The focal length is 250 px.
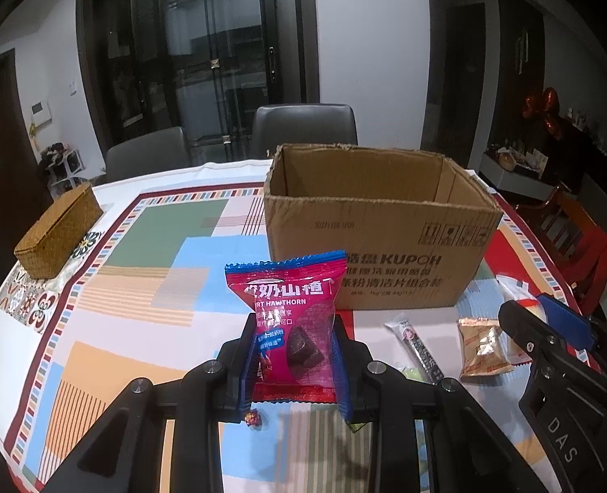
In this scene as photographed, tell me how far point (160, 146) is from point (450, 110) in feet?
10.87

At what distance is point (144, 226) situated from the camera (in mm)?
448

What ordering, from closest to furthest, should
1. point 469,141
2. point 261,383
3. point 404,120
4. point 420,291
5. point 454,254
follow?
point 261,383 → point 454,254 → point 420,291 → point 404,120 → point 469,141

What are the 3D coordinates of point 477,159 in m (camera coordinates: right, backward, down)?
(1.843, -2.057, -0.936)

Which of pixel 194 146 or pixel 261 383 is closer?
pixel 261 383

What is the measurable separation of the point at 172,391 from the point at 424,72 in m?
1.50

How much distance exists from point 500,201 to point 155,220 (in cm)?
82.8

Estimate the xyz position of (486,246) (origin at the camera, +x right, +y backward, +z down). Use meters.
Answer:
(0.190, -0.209, -0.002)

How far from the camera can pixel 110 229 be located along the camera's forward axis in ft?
1.48

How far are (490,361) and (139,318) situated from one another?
0.44m

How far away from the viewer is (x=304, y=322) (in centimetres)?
9.6

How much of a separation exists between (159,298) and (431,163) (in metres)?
0.42

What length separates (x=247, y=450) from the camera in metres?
0.17

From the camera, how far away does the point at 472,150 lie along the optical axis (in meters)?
2.12

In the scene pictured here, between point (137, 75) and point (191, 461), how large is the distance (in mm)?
1909

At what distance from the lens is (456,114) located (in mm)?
2374

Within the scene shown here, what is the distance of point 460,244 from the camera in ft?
0.68

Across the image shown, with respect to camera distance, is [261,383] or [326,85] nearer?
[261,383]

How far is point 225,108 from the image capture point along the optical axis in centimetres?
129.3

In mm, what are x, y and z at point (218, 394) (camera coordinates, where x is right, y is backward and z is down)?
(-26, -64, 45)

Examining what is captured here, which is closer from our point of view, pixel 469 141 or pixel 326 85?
pixel 326 85

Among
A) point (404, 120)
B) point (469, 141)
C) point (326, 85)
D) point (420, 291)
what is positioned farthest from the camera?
point (469, 141)

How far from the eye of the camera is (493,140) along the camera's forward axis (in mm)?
1744
